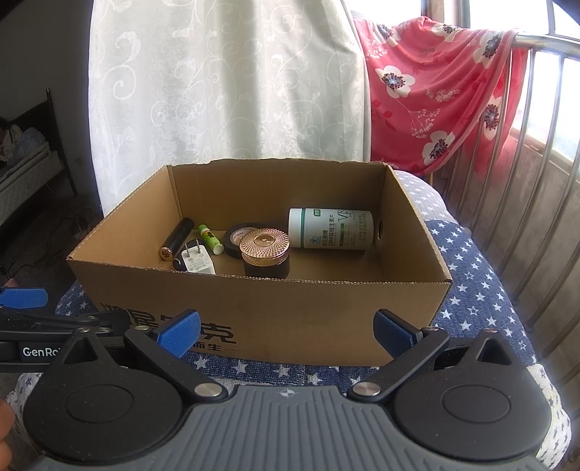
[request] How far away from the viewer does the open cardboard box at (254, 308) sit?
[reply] 0.162 metres
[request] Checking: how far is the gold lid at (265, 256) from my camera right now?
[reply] 0.280 metres
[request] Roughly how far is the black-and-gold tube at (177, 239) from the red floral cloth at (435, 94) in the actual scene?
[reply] 1.279 metres
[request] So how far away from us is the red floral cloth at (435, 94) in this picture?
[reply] 0.991 metres
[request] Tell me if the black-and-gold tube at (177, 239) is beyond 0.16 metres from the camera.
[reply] yes
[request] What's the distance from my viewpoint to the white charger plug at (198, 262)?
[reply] 0.271 metres
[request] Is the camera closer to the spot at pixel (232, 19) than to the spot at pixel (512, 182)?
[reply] yes
